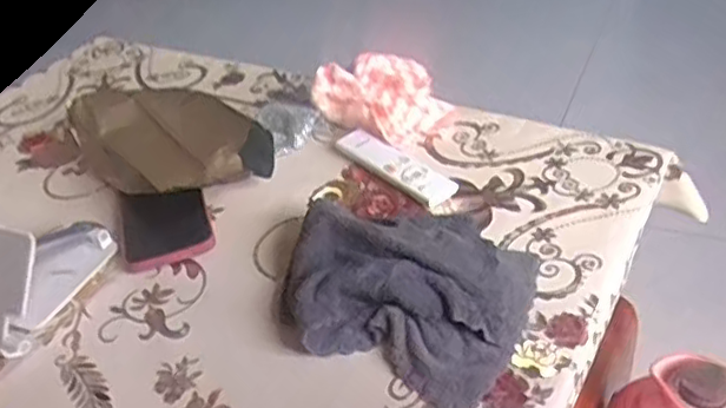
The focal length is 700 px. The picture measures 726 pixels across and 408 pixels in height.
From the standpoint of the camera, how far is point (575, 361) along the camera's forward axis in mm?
493

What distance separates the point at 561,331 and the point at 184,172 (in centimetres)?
35.5

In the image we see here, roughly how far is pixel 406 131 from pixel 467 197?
11.8cm

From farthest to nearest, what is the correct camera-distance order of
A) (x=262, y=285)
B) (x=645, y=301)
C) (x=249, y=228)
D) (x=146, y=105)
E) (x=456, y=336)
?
(x=645, y=301), (x=146, y=105), (x=249, y=228), (x=262, y=285), (x=456, y=336)

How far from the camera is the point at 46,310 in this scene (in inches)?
22.73

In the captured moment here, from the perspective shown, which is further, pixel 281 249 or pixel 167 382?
pixel 281 249

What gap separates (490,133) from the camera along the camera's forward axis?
72.1 centimetres

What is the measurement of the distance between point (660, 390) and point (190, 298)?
1.422 ft

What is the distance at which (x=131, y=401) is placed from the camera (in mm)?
502

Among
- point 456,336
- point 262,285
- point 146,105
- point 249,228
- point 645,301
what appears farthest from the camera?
point 645,301

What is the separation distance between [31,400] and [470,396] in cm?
31.5

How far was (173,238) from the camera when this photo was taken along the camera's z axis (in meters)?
0.639

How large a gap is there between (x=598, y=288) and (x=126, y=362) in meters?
0.365

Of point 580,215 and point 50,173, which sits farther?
point 50,173

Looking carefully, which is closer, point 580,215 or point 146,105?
point 580,215

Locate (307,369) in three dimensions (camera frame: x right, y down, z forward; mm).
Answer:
(-41, 120, 511)

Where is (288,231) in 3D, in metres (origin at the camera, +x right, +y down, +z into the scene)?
(-0.067, 0.025, 0.626)

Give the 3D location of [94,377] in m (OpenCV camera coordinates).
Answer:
(-0.199, 0.129, 0.522)

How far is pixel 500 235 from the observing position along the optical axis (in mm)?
603

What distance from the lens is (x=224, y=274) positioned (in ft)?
1.967

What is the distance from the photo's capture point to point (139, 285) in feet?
1.956

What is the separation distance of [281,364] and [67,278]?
0.215 m

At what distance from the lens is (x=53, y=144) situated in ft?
2.628
